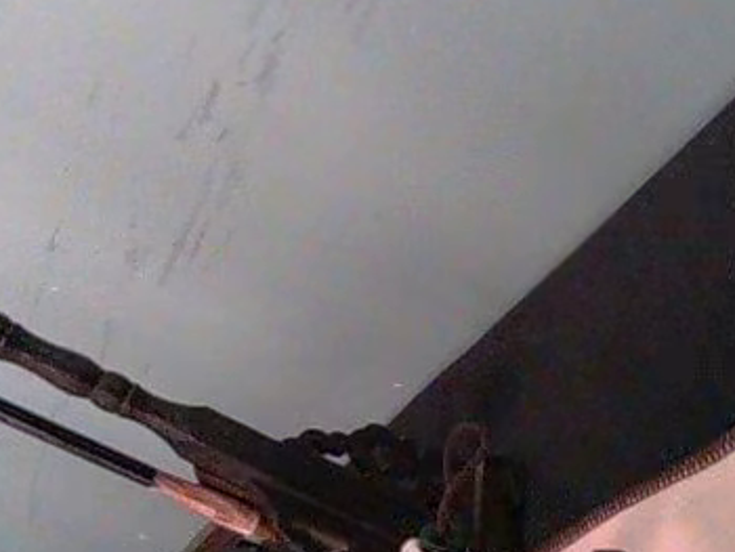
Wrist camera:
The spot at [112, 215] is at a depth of 0.43 m.
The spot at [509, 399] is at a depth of 0.38 m.
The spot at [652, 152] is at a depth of 0.36 m.
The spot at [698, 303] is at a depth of 0.29 m.
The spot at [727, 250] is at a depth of 0.29 m.
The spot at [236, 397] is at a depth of 0.52 m.
